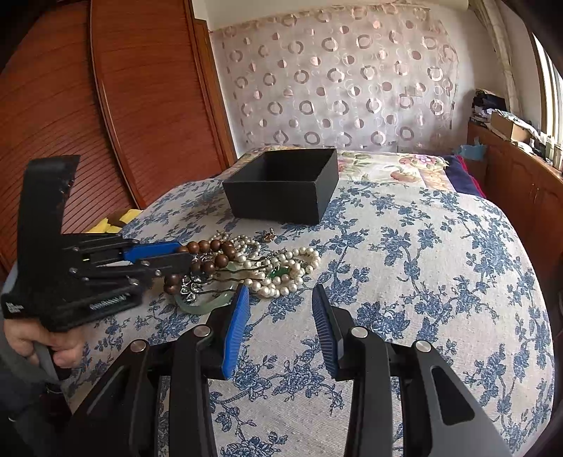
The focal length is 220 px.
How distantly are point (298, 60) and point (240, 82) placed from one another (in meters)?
0.652

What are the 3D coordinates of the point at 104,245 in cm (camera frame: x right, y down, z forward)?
(-15.8, 0.8, 14.7)

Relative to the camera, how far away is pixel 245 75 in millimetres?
1732

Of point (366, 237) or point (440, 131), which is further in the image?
point (440, 131)

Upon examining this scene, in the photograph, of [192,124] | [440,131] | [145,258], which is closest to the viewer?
[145,258]

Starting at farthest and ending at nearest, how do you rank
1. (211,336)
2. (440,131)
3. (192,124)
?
1. (440,131)
2. (192,124)
3. (211,336)

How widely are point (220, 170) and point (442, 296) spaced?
1451 mm

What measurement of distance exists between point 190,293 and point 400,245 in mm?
218

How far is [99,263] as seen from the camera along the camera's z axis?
14.2 cm

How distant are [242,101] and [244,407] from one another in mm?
2425

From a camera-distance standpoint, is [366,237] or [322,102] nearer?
[366,237]

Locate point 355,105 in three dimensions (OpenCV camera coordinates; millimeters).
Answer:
(680, -1197, 1626)

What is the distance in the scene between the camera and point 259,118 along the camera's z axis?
79.55 inches

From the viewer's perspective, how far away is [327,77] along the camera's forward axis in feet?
5.032

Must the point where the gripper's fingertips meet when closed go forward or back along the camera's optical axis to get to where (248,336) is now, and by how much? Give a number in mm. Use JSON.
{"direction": "forward", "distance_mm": 29}

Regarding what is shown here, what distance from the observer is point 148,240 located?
1.007 feet

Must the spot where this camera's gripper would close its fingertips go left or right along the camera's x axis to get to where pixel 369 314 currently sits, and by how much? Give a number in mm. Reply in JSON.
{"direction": "right", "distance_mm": 68}

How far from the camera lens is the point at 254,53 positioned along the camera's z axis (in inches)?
61.10

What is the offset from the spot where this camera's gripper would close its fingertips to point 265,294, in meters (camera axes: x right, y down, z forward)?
(-0.014, 0.013, 0.052)

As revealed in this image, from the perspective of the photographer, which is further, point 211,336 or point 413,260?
point 413,260

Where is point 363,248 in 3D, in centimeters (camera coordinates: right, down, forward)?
(8.5, 1.1, 21.2)

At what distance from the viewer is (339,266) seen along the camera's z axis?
0.200 m

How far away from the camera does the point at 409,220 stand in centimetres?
23.0

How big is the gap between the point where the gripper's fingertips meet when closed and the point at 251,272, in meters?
0.065

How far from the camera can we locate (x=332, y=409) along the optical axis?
10.2 centimetres

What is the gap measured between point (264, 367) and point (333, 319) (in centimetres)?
8.5

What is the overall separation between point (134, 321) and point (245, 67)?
2.347 metres
